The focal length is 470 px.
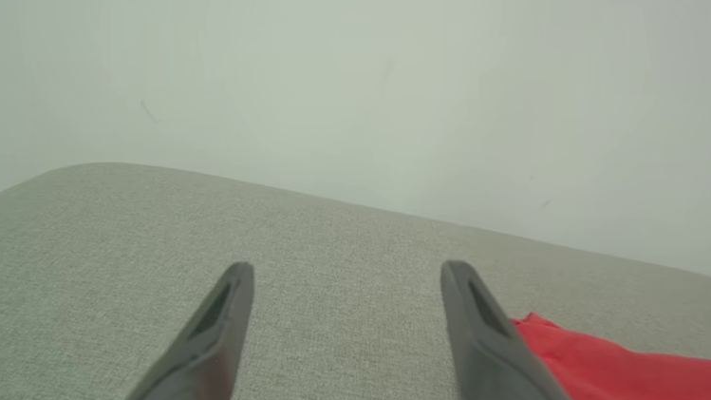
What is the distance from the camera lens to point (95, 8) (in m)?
0.609

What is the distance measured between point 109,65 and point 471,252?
1.756 ft

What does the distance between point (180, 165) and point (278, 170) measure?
145 millimetres

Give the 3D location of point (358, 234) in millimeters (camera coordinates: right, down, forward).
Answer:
(3, 32, 423)

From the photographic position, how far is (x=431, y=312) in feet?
1.053

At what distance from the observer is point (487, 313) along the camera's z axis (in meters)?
0.089

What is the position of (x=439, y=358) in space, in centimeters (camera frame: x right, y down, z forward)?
(5.3, 9.8, 27.6)

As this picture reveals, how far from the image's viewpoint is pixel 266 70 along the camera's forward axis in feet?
2.070

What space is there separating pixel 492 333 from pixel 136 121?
0.677m

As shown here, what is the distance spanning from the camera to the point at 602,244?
69.6cm

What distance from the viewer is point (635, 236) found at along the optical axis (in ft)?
2.267

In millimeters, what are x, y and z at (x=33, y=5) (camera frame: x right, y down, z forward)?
(-420, -254, 609)

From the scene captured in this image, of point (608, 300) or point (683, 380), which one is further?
point (608, 300)

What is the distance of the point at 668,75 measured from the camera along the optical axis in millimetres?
618

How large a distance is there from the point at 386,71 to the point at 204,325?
58.0 centimetres

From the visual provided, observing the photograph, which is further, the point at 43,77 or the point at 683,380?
the point at 43,77

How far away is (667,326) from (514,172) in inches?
12.88

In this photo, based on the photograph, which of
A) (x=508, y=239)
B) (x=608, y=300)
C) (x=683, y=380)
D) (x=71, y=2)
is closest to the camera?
(x=683, y=380)

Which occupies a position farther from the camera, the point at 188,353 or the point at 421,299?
the point at 421,299

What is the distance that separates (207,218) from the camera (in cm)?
39.9

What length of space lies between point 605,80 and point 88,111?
702mm

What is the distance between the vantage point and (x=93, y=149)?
2.193 feet

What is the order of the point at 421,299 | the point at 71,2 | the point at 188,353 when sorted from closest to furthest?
1. the point at 188,353
2. the point at 421,299
3. the point at 71,2
